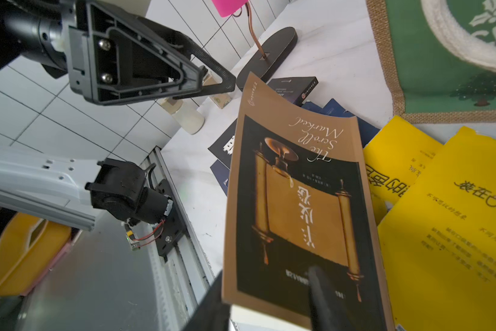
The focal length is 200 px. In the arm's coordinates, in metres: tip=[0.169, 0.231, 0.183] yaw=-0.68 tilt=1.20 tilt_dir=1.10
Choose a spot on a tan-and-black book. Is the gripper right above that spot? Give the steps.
Tan-and-black book: pixel (296, 200)
Going straight down, the gripper lands at: (271, 278)
Error right in the image ~ 0.006 m
Error up in the image ~ 0.050 m
Image right, in the arm's axes = (cos(yaw), sin(yaw)) = (cos(-0.68), sin(-0.68)) = (0.778, -0.629)
Image up, in the arm's axes = (-sin(yaw), cos(yaw)) = (0.629, 0.778)
Move = error right * image right + error up * image up = 0.006 * (0.778, -0.629) + 0.050 * (0.629, 0.778) = (0.036, 0.035) m
Goal = tip + move = (0.169, 0.231) + (0.036, 0.035) = (0.205, 0.266) m
Distance to move = sqrt(0.036**2 + 0.035**2) = 0.050 m
Lined up (within 0.02 m)? 0.050 >= 0.02, so no
